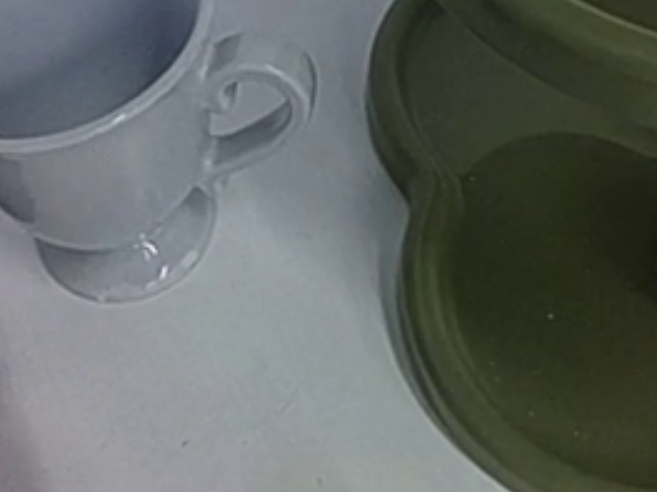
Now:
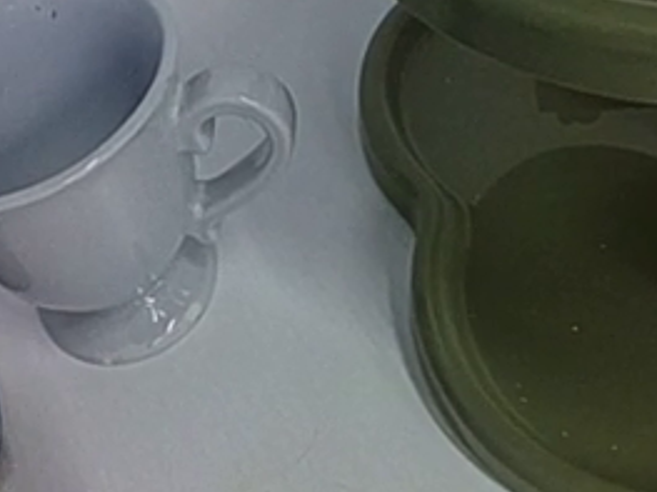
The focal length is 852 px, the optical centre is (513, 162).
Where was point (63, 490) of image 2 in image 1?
[47, 421]
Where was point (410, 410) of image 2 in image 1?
[388, 377]
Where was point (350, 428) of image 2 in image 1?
[330, 387]
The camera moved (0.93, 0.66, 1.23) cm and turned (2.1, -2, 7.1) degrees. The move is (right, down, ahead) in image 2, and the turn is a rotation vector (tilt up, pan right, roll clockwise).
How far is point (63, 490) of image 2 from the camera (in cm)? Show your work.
Match in image 1: (47, 421)
Lens distortion: too large to triangulate
Depth by eye ≈ 21.4 cm
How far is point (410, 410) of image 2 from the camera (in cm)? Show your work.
Match in image 1: (388, 377)
Lens distortion: too large to triangulate
Depth by eye ≈ 23.9 cm
